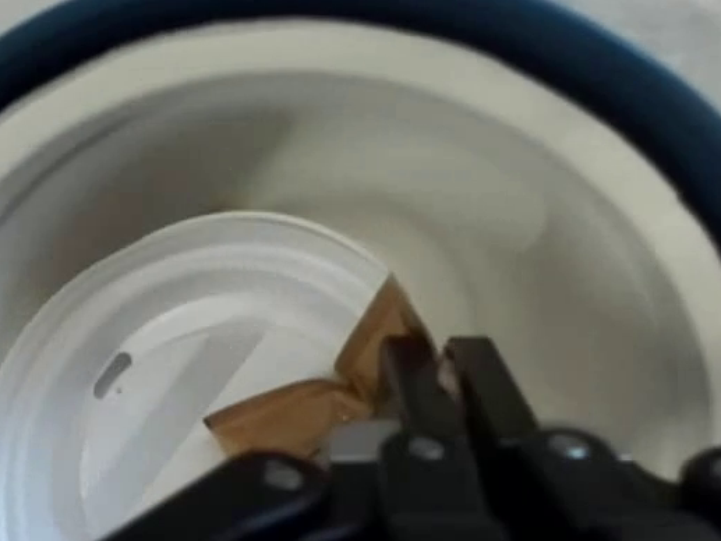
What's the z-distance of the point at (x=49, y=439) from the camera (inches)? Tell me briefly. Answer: The depth of the point at (x=49, y=439) is 7.5 inches.
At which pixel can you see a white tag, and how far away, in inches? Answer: No white tag in view, so I can't say.
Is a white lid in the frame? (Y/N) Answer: Y
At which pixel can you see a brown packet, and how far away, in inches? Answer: (x=281, y=417), 7.3 inches
